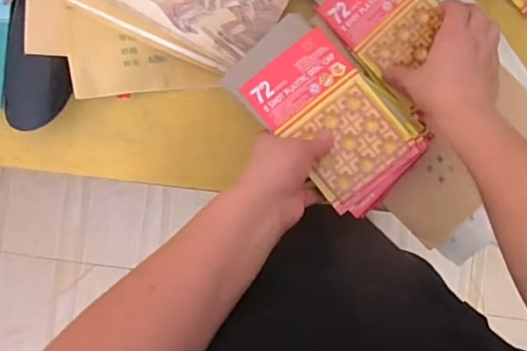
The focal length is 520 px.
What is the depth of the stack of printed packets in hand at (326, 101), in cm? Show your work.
Edges: (257, 42), (397, 182)
Real size ≈ 19.0 cm
Apparent size = √((397 − 257)² + (182 − 42)²) = 198 px
Depth = focal length × real size / apparent size = 520 × 19.0 / 198 = 49.9 cm
